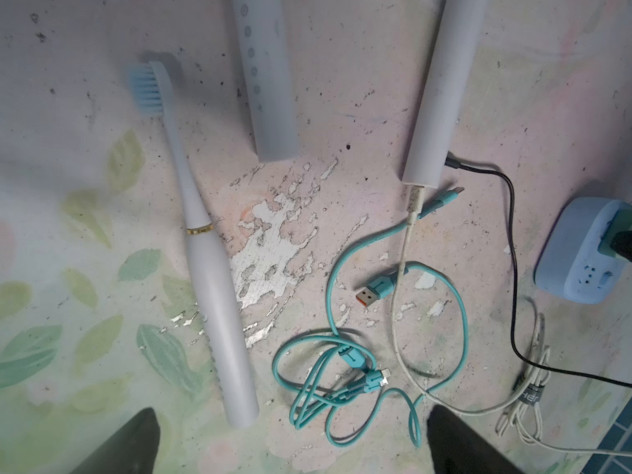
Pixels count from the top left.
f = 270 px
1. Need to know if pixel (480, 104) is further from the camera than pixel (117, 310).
yep
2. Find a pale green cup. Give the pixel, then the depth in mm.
not in this picture
